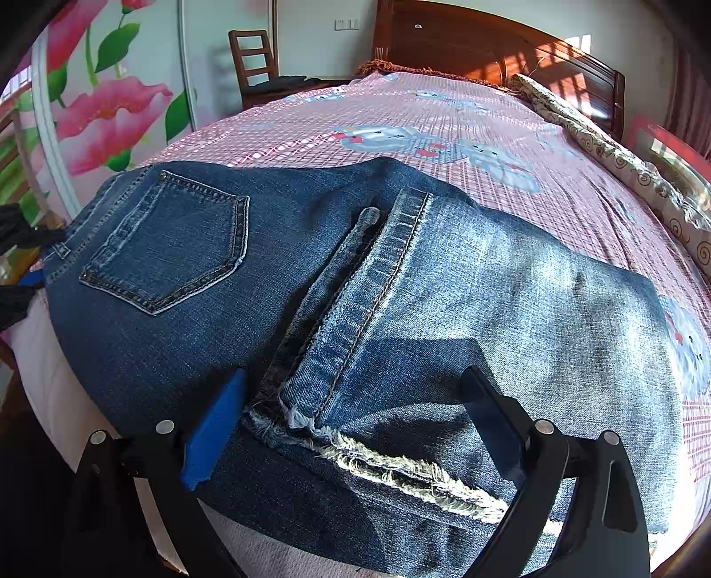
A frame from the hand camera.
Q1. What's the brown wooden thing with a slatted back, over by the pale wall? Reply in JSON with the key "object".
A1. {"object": "chair"}

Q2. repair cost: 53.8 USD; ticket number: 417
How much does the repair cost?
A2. The repair costs 53.8 USD.

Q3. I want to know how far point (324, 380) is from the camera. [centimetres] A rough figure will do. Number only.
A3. 10

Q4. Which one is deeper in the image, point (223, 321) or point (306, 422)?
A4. point (223, 321)

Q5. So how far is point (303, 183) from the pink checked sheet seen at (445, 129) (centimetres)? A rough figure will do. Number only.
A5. 33

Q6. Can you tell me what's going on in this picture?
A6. A gripper is positioned over a folded piece of denim clothing lying on a bed in a sunlit bedroom.

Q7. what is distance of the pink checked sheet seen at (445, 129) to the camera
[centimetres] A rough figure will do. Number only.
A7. 38

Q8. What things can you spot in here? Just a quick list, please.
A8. Denim clothing, bed, patterned sheet, wooden chair, floral panels, gripper jaws

